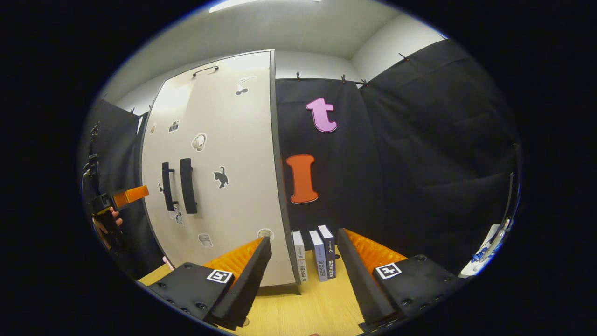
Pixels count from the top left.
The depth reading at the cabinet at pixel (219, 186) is 347mm.
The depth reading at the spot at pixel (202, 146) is 345mm.
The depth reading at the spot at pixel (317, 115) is 1018mm.
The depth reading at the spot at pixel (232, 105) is 365mm.
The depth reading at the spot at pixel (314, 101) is 1028mm.
